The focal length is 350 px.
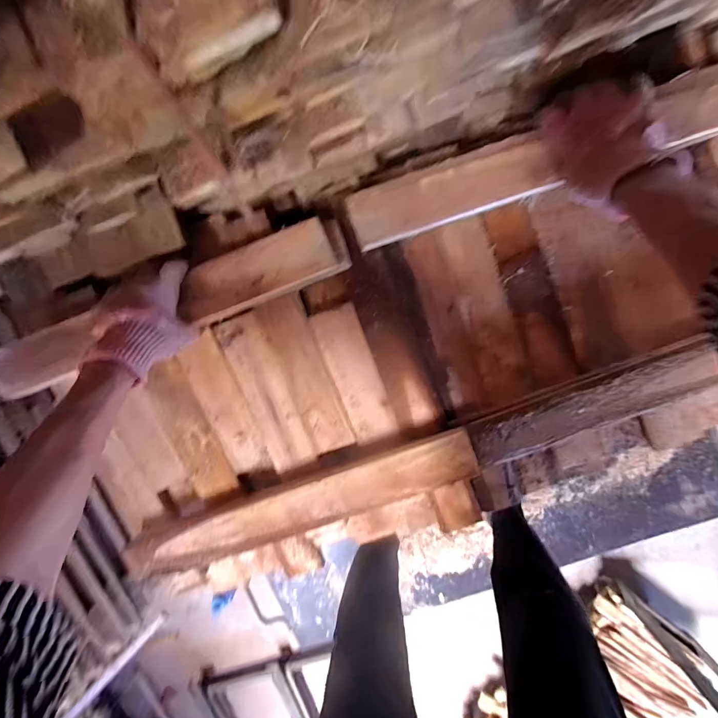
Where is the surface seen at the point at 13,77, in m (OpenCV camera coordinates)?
(-0.190, -0.155, 0.196)

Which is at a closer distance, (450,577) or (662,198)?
(662,198)

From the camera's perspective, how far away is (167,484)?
538 millimetres

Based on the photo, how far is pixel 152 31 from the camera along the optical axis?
7.38 inches

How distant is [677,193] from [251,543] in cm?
59.3

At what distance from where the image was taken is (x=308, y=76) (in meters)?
0.25

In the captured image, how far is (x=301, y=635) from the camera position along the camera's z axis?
1.05 metres

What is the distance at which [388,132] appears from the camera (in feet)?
1.30

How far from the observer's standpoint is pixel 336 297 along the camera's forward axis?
1.554 ft

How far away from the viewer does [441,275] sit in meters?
0.46

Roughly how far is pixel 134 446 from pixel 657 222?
2.206ft

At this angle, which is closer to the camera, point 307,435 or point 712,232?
point 712,232

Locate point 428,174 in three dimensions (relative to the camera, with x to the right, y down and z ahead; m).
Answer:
(0.081, -0.214, 0.405)

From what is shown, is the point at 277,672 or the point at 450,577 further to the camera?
the point at 277,672

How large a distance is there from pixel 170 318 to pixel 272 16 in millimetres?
319

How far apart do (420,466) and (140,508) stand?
434 millimetres

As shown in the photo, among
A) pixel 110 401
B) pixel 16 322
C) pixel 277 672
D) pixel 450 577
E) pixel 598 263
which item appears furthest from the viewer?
pixel 277 672

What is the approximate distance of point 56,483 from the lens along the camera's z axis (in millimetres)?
263

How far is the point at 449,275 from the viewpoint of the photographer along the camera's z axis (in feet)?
1.50

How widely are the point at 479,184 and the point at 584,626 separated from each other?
60.7cm

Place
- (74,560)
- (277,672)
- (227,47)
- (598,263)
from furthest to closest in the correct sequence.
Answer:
(277,672) → (74,560) → (598,263) → (227,47)

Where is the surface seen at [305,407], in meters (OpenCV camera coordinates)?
(-0.074, 0.068, 0.492)

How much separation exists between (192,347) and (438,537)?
831 millimetres
